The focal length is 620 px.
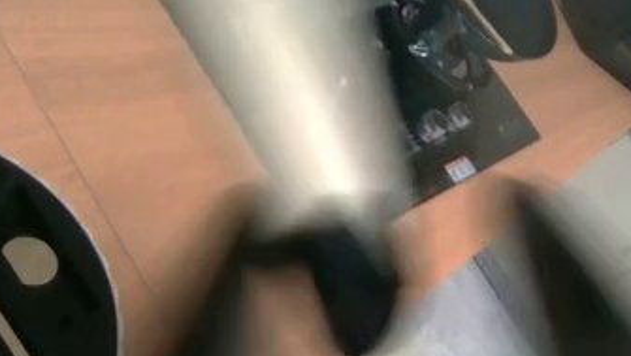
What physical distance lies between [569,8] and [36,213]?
5.936 feet

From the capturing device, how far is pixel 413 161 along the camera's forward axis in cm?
81.5

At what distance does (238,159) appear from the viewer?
57.4cm

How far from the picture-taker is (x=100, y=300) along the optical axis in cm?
21.4

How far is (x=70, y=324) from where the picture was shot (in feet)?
0.672

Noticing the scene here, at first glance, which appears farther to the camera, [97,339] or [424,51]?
[424,51]

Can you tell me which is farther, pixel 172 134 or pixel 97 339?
pixel 172 134

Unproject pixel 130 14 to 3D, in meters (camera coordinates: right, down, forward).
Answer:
(-0.166, -0.146, 0.567)

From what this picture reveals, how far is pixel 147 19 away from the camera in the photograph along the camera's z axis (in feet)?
1.897

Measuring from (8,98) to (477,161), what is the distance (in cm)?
68.1

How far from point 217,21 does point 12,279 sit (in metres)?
0.482

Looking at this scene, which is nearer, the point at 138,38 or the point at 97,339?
the point at 97,339

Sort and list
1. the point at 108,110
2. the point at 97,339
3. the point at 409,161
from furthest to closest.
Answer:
the point at 409,161, the point at 108,110, the point at 97,339

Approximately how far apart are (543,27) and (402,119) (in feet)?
1.328

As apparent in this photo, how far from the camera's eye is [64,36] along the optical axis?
0.506 meters

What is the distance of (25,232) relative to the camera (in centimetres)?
21.3

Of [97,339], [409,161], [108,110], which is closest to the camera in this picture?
[97,339]

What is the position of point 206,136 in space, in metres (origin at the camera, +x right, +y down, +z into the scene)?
(-0.099, -0.037, 0.559)

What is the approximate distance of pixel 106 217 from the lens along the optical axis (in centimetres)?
45.5

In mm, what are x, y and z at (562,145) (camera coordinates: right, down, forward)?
(506, -66, 1255)

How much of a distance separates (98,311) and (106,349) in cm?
1.4

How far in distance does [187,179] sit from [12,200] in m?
0.307

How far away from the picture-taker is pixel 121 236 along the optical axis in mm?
458
